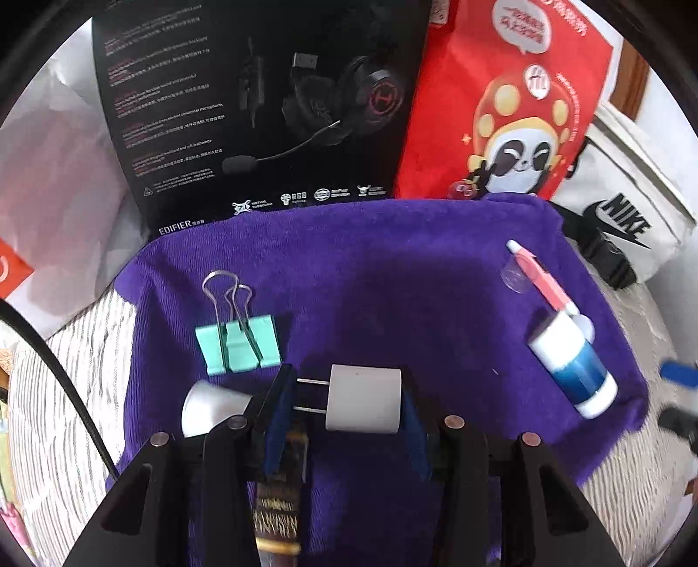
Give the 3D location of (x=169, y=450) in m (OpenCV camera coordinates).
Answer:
(-0.054, 0.045, 0.060)

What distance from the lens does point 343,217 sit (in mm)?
163

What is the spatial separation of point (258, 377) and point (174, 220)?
0.136 meters

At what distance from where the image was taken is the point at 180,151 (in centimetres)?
12.7

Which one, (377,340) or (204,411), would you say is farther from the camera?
(377,340)

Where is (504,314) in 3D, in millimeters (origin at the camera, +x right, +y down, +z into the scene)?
(114, 8, 167)

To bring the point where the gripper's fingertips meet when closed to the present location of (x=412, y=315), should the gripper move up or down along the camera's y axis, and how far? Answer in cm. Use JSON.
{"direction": "up", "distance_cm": 2.7}

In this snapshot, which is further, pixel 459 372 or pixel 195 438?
pixel 459 372

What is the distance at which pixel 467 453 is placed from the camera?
6.1 cm

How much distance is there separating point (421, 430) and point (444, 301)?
109mm

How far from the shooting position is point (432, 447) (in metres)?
0.070

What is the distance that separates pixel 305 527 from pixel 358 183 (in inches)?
9.01

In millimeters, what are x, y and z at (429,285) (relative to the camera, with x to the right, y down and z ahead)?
(57, -12, 173)

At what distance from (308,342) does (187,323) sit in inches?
2.76

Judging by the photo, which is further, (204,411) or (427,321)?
(427,321)

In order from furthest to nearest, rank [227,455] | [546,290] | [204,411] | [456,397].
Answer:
1. [546,290]
2. [456,397]
3. [204,411]
4. [227,455]

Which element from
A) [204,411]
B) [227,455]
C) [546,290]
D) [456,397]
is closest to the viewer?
[227,455]

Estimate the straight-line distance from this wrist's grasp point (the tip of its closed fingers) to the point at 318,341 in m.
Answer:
0.025

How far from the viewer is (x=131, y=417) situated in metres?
0.083

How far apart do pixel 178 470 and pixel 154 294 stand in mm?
100

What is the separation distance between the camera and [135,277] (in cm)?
12.2

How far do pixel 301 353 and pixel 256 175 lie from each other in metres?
0.124

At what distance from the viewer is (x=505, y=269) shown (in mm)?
191

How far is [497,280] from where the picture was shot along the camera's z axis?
183 millimetres

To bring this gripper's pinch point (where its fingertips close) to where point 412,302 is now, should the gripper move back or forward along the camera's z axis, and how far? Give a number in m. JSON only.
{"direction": "forward", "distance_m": 0.035}

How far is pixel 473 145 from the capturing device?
16.7 centimetres

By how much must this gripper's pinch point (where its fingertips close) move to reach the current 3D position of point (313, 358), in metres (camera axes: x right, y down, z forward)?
(-0.017, -0.005, 0.010)
